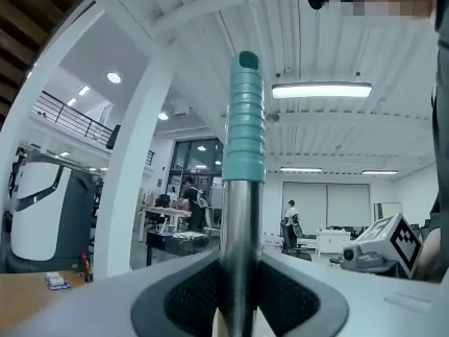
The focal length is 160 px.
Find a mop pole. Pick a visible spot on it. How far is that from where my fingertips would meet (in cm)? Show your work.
Where the fingertips would meet: pixel (245, 248), depth ≈ 11.0 cm
Mop pole: pixel (244, 144), depth ≈ 8.4 cm
Ahead = object depth − fingertip depth = 8.4 − 11.0 = -2.6 cm
Right of the fingertips ≈ -0.3 cm
Down from the fingertips ≈ -7.1 cm
Straight-line distance = √(ahead² + right² + down²) = √((-2.6)² + (-0.3)² + (-7.1)²) = 7.6 cm
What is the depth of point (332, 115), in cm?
222.0
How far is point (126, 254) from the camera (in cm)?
103.2
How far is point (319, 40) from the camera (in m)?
1.18
